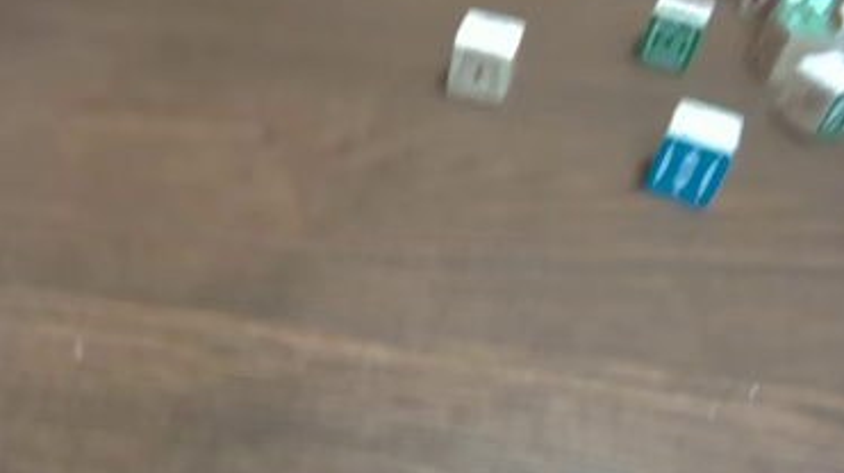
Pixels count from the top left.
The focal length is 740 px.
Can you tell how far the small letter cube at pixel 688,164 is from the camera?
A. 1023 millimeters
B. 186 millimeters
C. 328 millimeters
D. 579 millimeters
C. 328 millimeters
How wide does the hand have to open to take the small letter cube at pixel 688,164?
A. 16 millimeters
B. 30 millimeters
B. 30 millimeters
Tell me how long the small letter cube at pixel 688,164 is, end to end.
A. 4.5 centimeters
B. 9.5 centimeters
A. 4.5 centimeters
